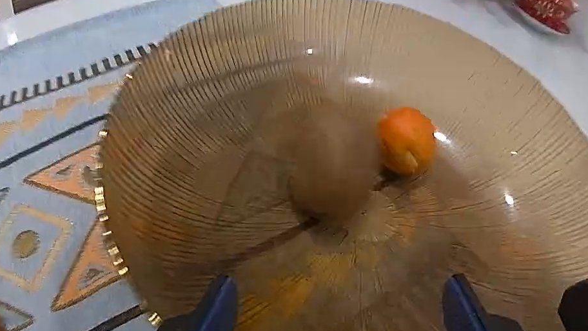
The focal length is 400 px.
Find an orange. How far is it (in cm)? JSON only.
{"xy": [403, 130], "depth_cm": 23.7}
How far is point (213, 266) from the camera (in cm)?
19.3
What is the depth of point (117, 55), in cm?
28.2
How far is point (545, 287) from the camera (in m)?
0.198
